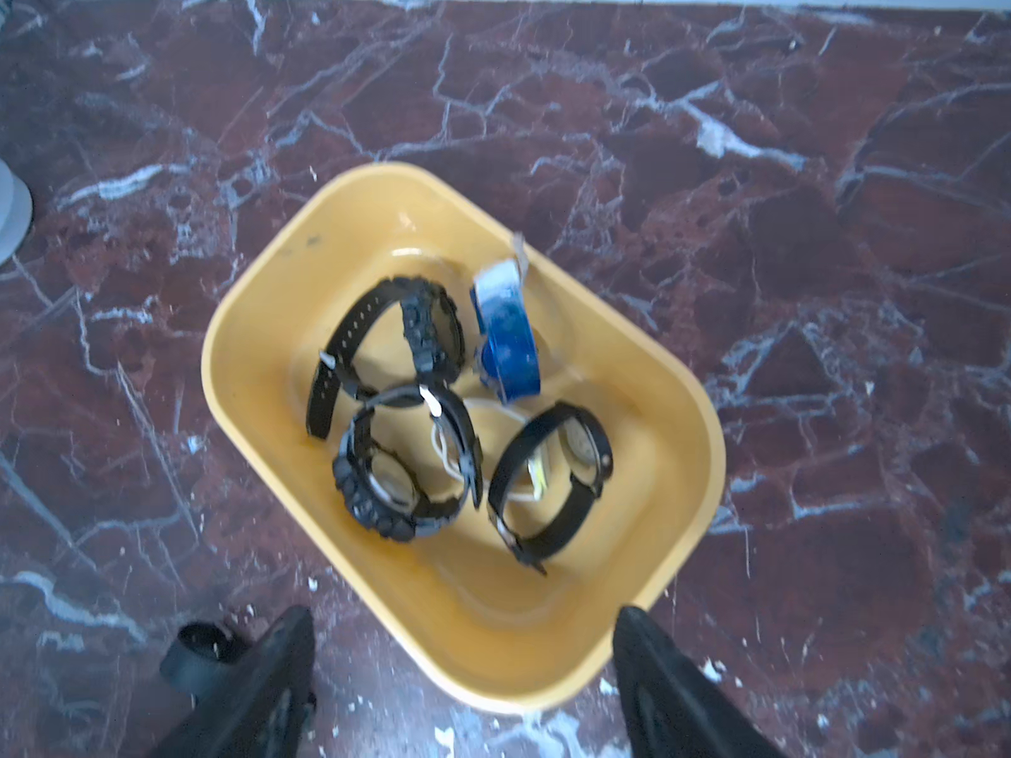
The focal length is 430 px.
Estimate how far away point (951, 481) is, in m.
0.217
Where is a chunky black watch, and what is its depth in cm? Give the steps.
Pixel: (585, 440)
Edge pixels: (506, 545), (590, 412)
Apparent span = √((590 − 506)² + (545 − 412)²) = 157 px
True span ≈ 7.4 cm
Distance = focal length × true span ÷ apparent span = 430 × 7.4 ÷ 157 = 20.3 cm
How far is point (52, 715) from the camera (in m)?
0.268
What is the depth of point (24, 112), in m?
0.396
